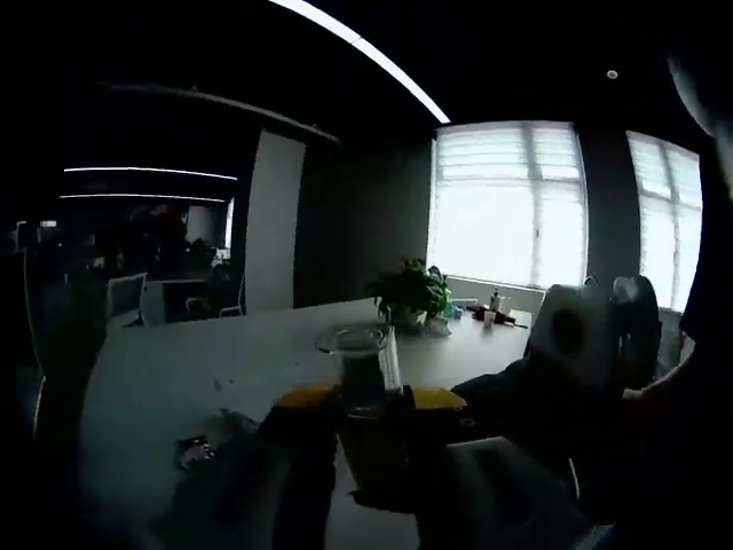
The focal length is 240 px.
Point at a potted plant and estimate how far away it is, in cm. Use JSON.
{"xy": [410, 297], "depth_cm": 109.1}
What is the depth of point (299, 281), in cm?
404.1
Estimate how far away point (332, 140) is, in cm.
300.2
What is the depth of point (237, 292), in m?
1.934
